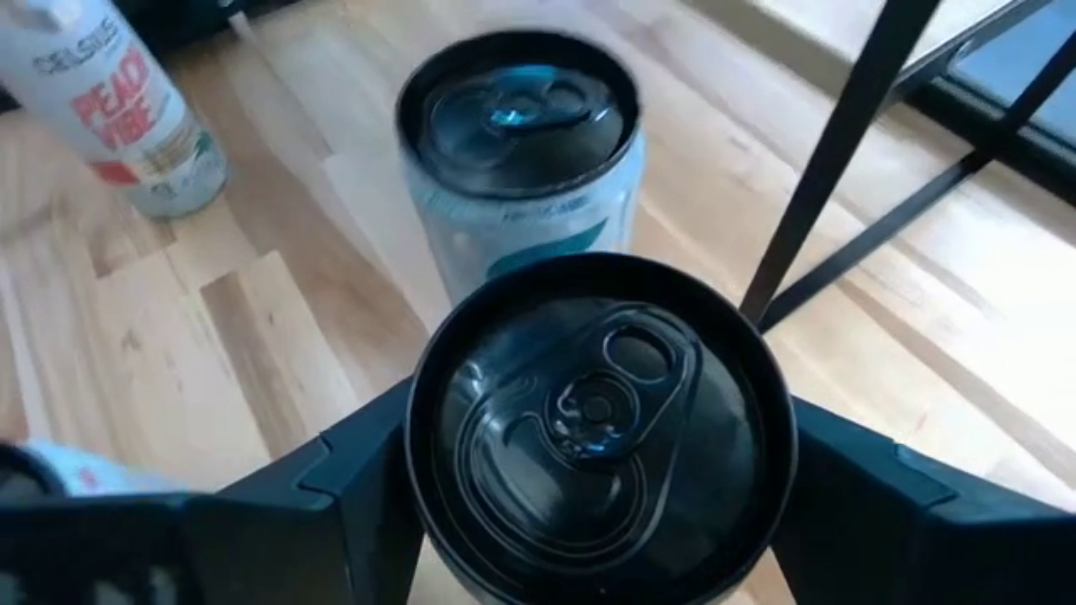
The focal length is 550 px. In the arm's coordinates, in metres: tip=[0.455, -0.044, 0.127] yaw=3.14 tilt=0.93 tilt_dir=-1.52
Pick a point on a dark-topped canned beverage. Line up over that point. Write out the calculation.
Dark-topped canned beverage: at (599, 412)
Spot straight below the gripper: (601, 395)
Gap right in the image ≈ -0.001 m
Gap up in the image ≈ -0.013 m
Image right, in the arm's axes = (cos(yaw), sin(yaw)) = (cos(3.14), sin(3.14)) = (-1.000, 0.002)
Image up, in the arm's axes = (-sin(yaw), cos(yaw)) = (-0.002, -1.000)
Move = gap right × image right + gap up × image up = -0.001 × (-1.000, 0.002) + (-0.013) × (-0.002, -1.000) = (0.001, 0.013) m
New position = tip + move = (0.455, -0.044) + (0.001, 0.013) = (0.456, -0.031) m
Distance to move = √(0.001² + 0.013²) = 0.013 m
Already lined up (within 0.02 m)? 0.013 < 0.02, so yes
